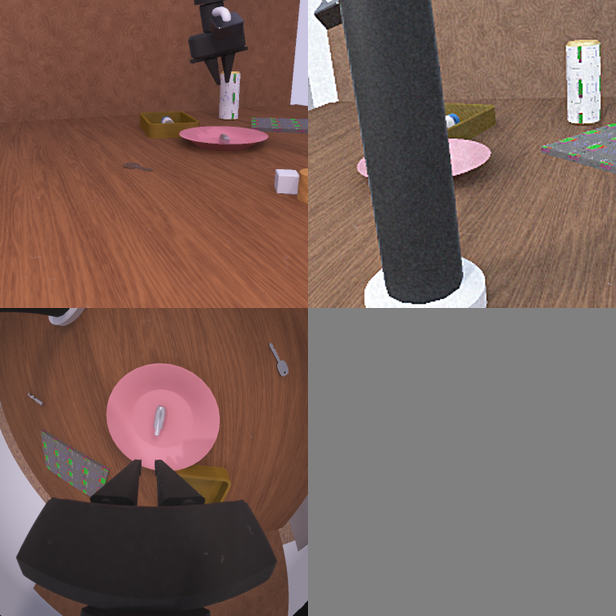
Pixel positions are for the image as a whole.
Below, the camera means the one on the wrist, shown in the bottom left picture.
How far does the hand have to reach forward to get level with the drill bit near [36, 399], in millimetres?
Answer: 176
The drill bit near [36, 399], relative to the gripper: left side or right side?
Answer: left
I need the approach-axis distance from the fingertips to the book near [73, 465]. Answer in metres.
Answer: 0.172
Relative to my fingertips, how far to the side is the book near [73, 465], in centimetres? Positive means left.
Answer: 19.8
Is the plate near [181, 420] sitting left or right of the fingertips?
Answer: right
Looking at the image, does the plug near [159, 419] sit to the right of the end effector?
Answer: yes
